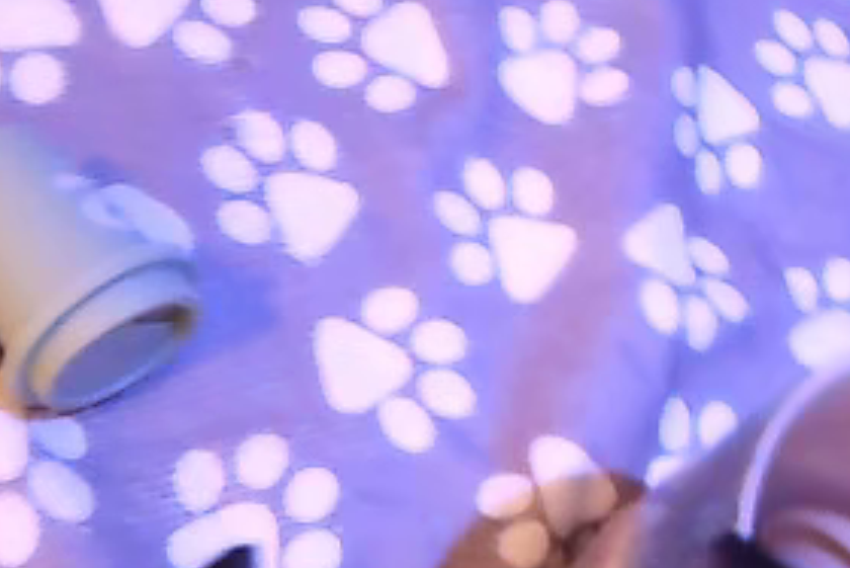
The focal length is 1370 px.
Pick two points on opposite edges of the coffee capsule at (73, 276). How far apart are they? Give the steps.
Physical span ≈ 5.1 cm
Edge pixels: (0, 128), (127, 383)
Span in pixels = √((127 - 0)² + (383 - 128)²) = 285 px
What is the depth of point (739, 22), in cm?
33.4
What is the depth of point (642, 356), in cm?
28.0
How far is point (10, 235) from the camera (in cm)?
22.4
